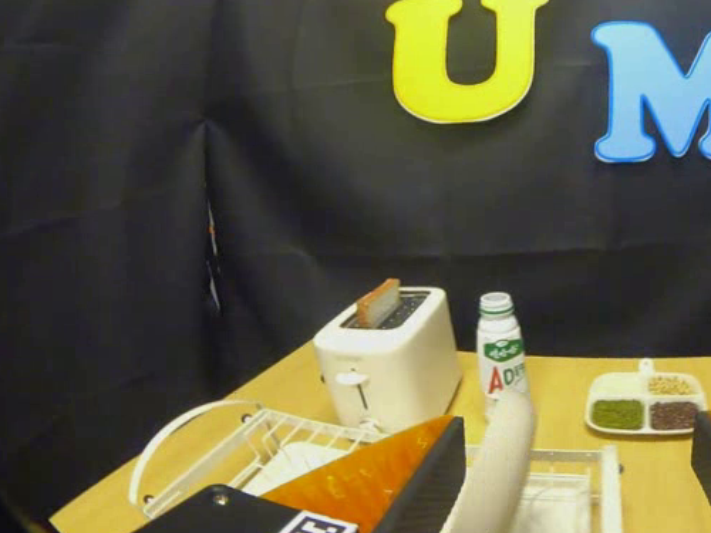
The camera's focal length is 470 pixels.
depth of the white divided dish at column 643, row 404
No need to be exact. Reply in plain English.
In camera coordinates, the white divided dish at column 643, row 404 has a depth of 48 cm.
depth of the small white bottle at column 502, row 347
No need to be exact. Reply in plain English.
In camera coordinates, the small white bottle at column 502, row 347 has a depth of 47 cm.
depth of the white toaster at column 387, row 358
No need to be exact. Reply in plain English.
In camera coordinates, the white toaster at column 387, row 358 has a depth of 48 cm.
